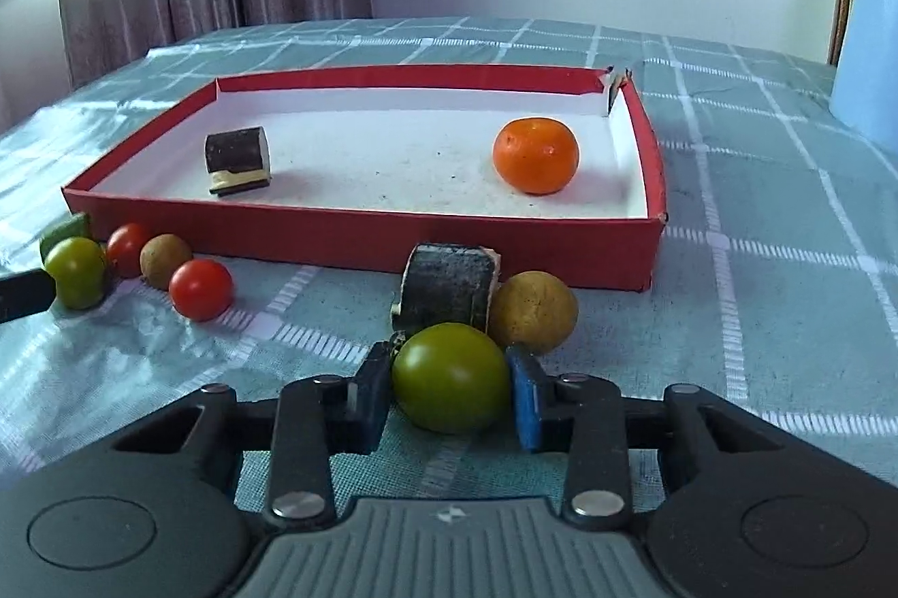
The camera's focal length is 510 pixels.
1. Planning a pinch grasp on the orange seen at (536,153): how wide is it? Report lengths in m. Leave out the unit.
0.045
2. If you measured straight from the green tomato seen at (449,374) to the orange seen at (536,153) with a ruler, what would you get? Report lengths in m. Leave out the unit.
0.154
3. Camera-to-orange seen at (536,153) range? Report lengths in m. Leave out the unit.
0.248
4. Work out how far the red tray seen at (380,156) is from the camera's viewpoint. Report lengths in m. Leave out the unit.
0.308
